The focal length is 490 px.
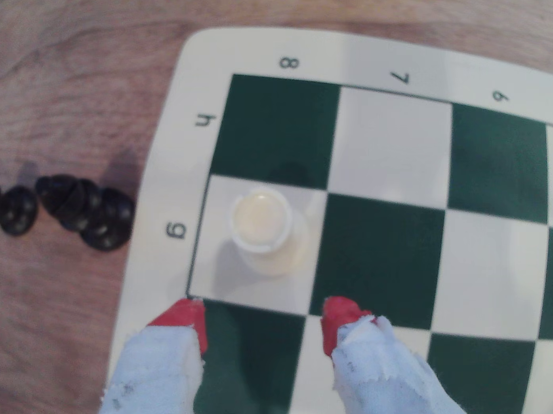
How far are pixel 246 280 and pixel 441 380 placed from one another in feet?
0.218

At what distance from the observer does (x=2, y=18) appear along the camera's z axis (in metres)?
0.188

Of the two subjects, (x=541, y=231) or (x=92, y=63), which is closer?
(x=541, y=231)

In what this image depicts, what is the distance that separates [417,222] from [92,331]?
0.109 metres

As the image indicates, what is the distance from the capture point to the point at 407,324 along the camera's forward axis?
0.135 m

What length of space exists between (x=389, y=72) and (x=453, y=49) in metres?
0.028

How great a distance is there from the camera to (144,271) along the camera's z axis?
0.148 metres

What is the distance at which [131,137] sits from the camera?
16.1 cm

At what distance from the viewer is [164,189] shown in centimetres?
15.3

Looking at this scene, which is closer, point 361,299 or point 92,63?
point 361,299

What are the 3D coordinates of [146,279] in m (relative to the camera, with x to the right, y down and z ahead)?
(-0.041, 0.023, 0.147)

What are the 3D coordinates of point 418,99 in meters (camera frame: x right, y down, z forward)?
(0.047, -0.036, 0.152)

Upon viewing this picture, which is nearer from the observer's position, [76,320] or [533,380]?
[533,380]

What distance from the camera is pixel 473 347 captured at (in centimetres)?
13.1

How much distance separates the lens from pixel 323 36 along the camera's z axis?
160mm

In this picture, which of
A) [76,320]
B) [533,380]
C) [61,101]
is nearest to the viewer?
[533,380]

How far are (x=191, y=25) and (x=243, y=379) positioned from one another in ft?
0.414

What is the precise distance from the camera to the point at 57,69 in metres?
0.174

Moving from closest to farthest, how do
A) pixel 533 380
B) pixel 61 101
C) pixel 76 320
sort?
pixel 533 380
pixel 76 320
pixel 61 101

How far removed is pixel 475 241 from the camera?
13.8 cm

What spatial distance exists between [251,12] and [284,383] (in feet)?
0.423

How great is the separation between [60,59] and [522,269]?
0.618ft

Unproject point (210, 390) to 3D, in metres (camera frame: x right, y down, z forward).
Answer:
(-0.020, 0.055, 0.137)
